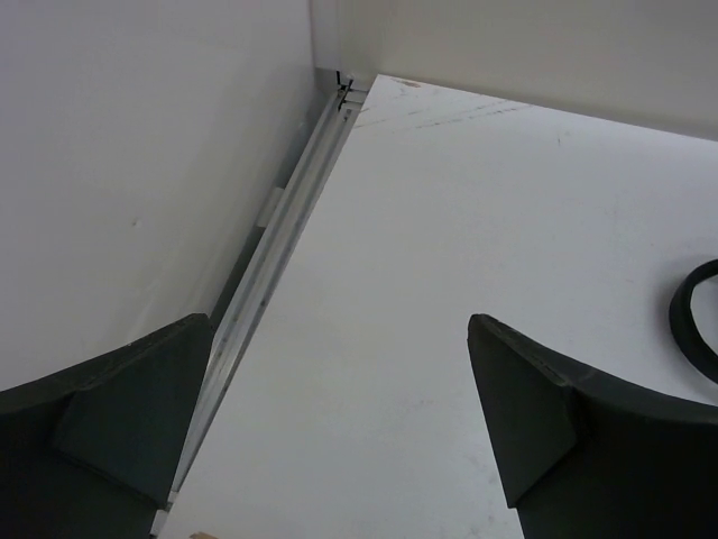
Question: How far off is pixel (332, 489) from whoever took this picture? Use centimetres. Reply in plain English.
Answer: Maybe 41.7 centimeters.

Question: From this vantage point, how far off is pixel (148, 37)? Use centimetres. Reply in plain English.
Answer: Estimated at 34.8 centimeters.

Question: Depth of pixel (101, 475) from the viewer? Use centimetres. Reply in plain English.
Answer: I'd say 8.4 centimeters.

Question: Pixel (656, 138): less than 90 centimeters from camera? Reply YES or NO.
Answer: YES

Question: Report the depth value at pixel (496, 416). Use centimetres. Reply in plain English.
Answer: 12.2 centimeters from the camera.

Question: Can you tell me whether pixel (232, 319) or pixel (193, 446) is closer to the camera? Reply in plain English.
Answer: Pixel (193, 446), by the look of it.

